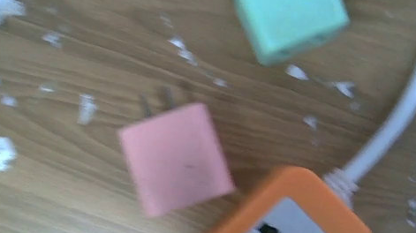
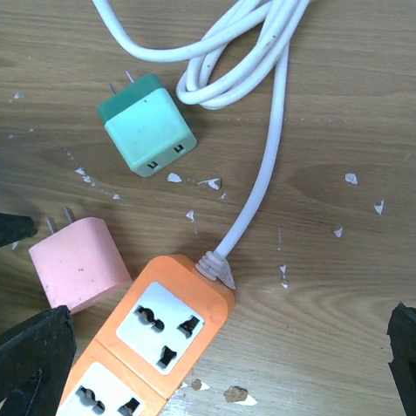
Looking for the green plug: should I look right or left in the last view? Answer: left
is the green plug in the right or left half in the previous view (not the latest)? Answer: right
